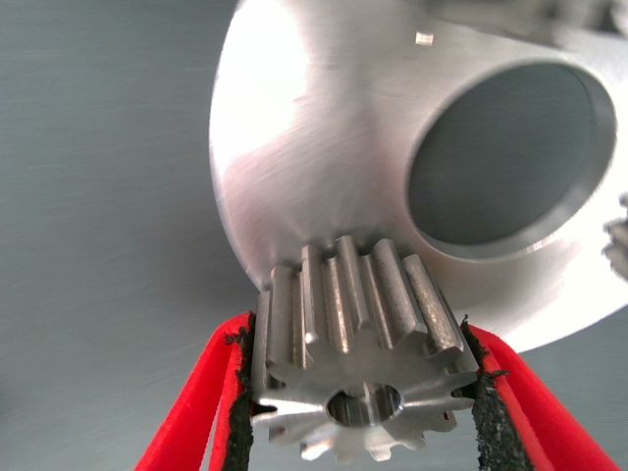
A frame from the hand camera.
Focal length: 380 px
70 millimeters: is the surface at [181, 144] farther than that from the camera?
Yes.
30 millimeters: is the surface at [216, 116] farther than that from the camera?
Yes.
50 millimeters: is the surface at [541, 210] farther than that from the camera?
Yes.
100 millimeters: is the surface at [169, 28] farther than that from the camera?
No.
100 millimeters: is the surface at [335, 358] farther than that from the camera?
No.
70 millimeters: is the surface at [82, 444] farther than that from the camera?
Yes.
